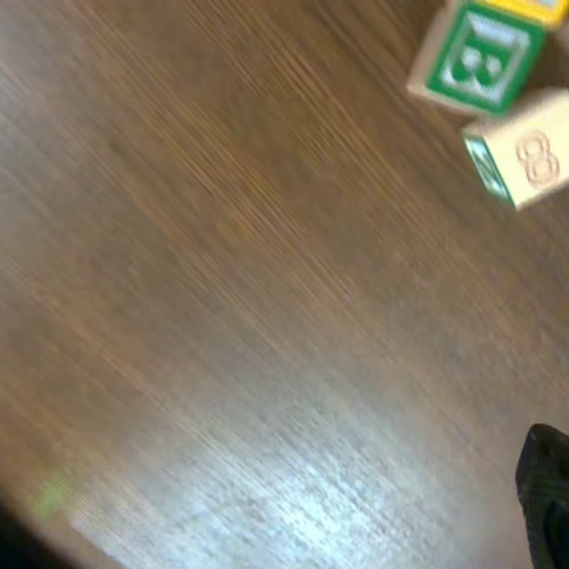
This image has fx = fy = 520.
Query: Measuring x from the photo's centre, increasing to the right, is the pale wooden block at (530,147)'s horizontal error positive or negative?
Result: positive
Query: If the picture were flipped upside down, would the green block at (492,46) be above the pale wooden block at (530,147)?
Result: no
Query: If this image were split down the middle into two tiles, which tile would hold the pale wooden block at (530,147), right or left?
Result: right
